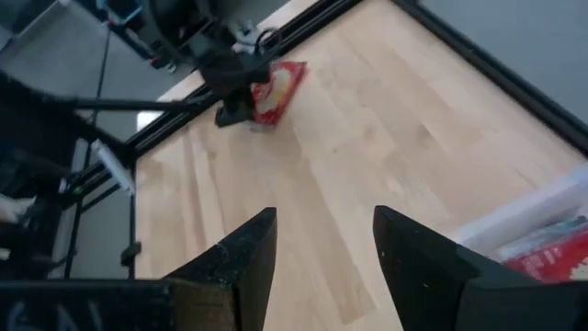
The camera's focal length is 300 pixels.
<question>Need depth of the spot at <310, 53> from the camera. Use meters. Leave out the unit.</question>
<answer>0.65</answer>
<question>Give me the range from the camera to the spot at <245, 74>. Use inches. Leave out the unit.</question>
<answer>19</answer>
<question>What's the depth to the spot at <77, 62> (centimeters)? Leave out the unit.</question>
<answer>407</answer>
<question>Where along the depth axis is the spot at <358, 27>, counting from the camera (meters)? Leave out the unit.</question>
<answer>0.62</answer>
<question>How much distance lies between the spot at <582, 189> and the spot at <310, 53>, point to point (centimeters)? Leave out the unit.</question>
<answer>54</answer>
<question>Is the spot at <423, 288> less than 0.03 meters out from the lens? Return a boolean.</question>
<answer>False</answer>
